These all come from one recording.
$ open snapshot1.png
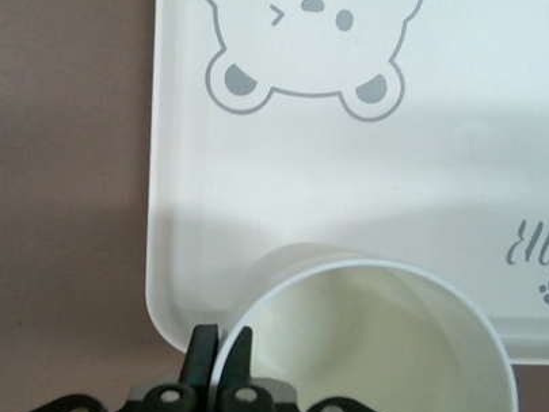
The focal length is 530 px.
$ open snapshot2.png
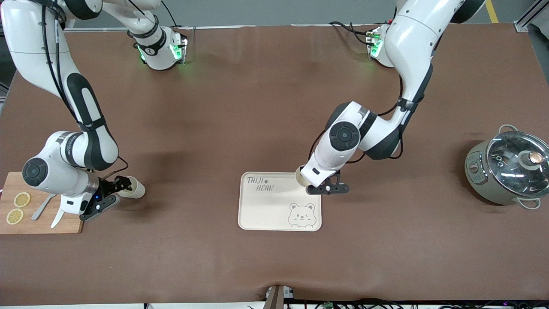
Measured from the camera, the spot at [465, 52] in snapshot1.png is 25 cm away.
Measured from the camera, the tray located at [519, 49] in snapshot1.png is 25 cm away.
